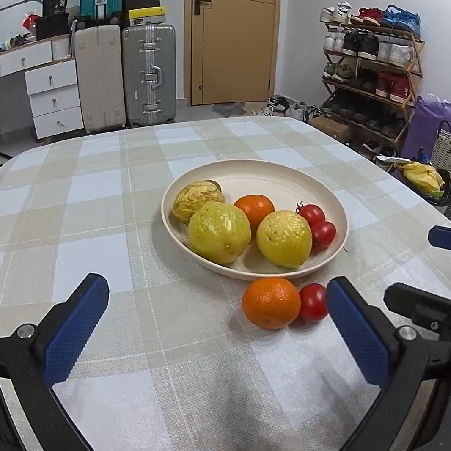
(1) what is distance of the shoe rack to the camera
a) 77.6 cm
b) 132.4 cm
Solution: b
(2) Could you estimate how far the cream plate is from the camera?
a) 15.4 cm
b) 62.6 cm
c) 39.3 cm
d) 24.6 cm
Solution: c
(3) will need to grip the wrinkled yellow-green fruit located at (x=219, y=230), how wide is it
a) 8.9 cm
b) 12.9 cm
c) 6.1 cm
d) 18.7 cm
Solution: c
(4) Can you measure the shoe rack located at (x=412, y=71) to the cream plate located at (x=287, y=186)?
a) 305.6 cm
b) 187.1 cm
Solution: b
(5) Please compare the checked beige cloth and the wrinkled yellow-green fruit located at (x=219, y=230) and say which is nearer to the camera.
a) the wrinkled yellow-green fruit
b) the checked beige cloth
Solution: b
